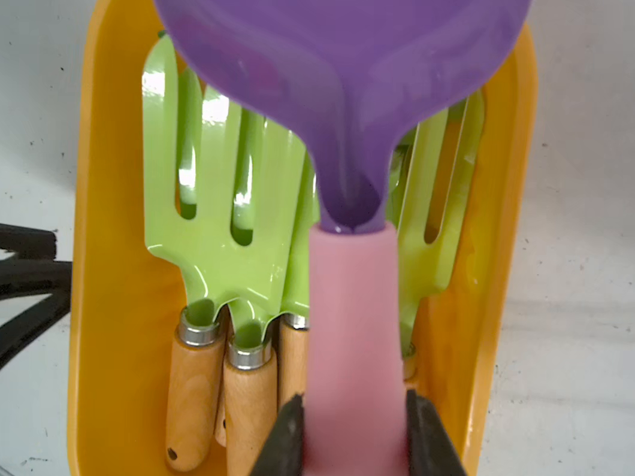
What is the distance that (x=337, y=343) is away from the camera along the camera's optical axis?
0.076 metres

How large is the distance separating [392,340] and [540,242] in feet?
0.435

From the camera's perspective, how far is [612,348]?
17.3cm

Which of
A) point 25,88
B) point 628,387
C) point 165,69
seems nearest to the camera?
point 165,69

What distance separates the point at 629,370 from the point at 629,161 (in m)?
0.087

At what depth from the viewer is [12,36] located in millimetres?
249

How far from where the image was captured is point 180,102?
158 mm

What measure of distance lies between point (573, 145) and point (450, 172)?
5.9 cm

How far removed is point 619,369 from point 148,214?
21.4 cm

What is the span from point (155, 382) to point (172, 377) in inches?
0.50

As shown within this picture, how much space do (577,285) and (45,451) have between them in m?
0.334

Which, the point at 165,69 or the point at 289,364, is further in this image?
the point at 289,364

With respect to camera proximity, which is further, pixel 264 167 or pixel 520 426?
pixel 520 426

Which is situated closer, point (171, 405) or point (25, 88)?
point (171, 405)

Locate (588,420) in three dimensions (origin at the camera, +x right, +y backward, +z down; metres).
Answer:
(0.126, -0.182, 0.078)

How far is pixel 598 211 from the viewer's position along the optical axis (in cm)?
16.5

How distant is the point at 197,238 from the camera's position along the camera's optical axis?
6.72 inches

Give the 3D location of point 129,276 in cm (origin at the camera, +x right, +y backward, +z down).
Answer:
(-7.6, -17.9, 1.4)

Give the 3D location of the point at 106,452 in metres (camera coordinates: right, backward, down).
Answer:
(-0.082, -0.181, 0.078)

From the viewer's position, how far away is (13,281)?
15.4cm

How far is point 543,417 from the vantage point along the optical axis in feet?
0.619

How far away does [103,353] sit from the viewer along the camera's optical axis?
0.576 ft

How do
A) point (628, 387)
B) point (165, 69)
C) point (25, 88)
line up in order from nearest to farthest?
point (165, 69) < point (628, 387) < point (25, 88)
